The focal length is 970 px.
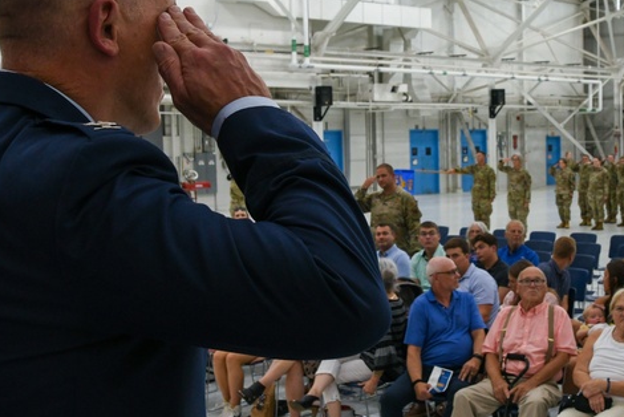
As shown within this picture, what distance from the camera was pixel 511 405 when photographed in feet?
17.9

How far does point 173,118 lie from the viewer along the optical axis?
21486 mm

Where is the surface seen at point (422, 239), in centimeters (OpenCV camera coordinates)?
(91, 26, 795)

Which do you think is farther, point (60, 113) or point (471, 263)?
point (471, 263)

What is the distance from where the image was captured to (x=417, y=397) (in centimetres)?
578

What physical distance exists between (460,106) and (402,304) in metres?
20.4

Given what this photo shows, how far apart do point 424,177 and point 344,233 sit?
27.7 m

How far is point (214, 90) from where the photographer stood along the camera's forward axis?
3.41 feet

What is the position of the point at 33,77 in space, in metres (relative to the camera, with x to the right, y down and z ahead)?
(-0.29, -0.14, 1.06)

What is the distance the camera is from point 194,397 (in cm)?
104

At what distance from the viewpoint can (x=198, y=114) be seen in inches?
41.5

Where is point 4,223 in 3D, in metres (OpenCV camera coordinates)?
(-0.29, 0.02, 0.93)

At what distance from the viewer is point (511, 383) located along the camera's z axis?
5515 mm

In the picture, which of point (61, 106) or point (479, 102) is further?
point (479, 102)

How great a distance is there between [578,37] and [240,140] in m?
32.1

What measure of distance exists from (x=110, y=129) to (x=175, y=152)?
2095 centimetres

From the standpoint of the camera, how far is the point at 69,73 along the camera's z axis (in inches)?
41.9

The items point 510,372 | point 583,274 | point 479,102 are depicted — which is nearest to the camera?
point 510,372

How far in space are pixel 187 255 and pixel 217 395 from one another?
6931mm

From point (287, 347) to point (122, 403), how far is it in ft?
0.56

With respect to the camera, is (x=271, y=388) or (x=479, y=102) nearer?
(x=271, y=388)

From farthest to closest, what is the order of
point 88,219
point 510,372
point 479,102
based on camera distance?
1. point 479,102
2. point 510,372
3. point 88,219

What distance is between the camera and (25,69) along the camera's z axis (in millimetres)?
1076
